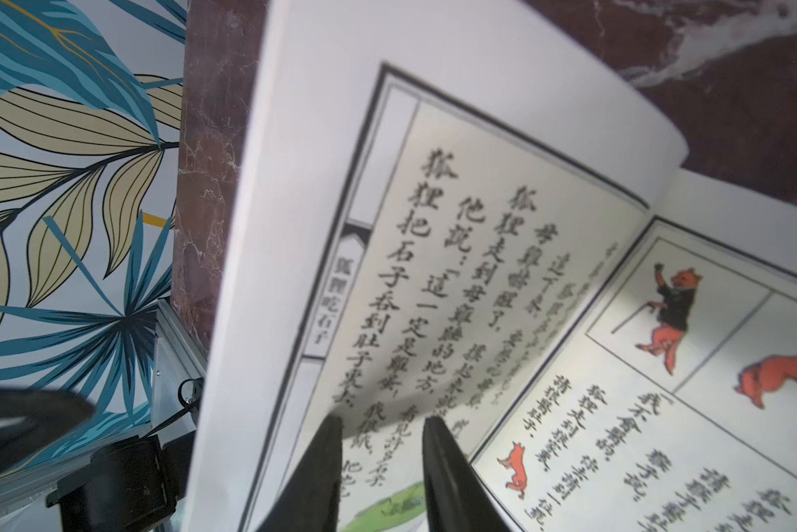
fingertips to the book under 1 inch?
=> Nope
